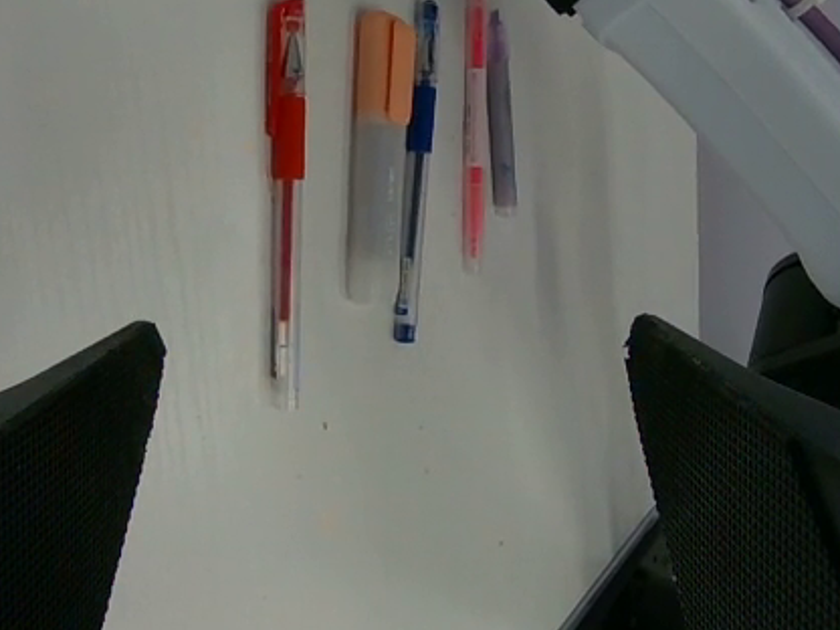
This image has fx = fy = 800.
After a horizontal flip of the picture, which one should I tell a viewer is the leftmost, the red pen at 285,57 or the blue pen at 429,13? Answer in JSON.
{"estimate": "the blue pen"}
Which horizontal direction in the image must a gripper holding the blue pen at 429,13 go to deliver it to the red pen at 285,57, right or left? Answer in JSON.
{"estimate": "left"}
